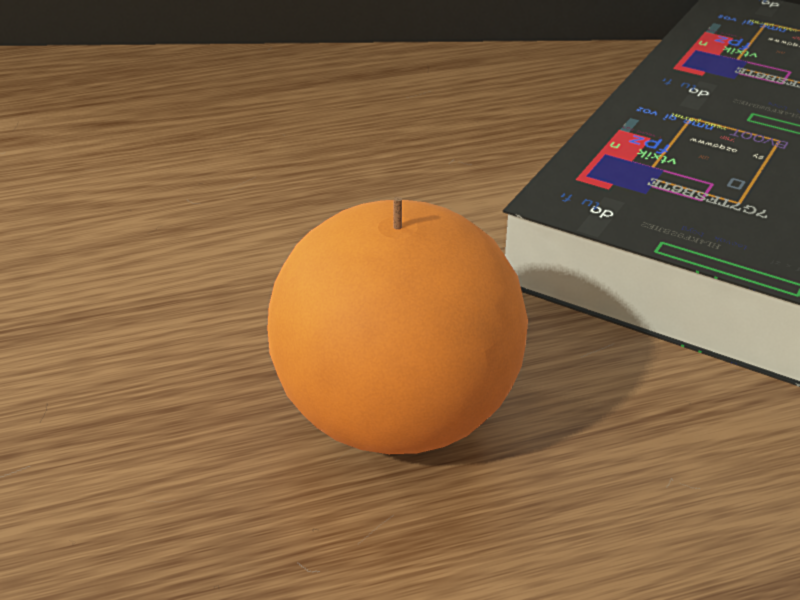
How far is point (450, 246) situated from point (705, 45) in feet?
0.858

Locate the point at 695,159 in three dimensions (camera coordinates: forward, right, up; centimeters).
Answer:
(45.8, 11.9, 5.6)

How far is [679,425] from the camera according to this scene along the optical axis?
38.6 centimetres

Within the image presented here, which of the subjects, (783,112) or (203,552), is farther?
(783,112)

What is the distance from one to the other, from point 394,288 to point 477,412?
0.048 meters

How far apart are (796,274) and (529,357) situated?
9.7 cm

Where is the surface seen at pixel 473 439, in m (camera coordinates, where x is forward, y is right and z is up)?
(0.381, 0.025, -0.047)

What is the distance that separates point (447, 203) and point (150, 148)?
0.475 feet

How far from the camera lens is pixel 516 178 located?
20.14 inches

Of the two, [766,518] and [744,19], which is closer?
[766,518]

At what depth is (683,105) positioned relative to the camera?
49.4 centimetres

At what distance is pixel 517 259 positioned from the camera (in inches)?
17.31

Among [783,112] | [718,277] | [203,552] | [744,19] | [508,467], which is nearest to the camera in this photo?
[203,552]

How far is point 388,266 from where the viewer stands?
0.332m

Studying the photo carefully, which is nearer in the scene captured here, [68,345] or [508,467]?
[508,467]

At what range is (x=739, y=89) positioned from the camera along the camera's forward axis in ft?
1.659

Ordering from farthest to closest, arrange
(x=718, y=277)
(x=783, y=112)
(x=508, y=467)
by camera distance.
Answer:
1. (x=783, y=112)
2. (x=718, y=277)
3. (x=508, y=467)

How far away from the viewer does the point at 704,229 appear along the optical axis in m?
0.418

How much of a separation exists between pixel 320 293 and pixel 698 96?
0.243 metres

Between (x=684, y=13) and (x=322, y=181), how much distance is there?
0.789 ft

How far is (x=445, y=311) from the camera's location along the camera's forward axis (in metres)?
0.329

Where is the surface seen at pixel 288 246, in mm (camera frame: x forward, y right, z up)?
(469, -46, 22)

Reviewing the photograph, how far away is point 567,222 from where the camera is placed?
42.1cm
